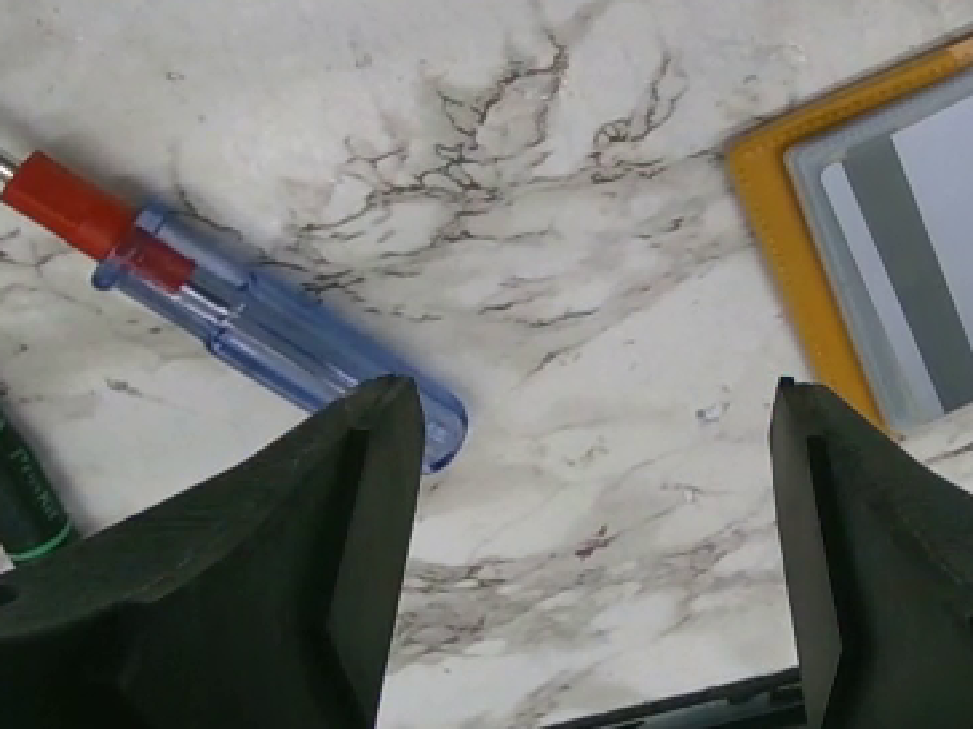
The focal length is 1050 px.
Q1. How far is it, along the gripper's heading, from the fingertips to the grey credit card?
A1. roughly 94 millimeters

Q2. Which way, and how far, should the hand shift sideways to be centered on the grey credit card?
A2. right by 77 millimeters

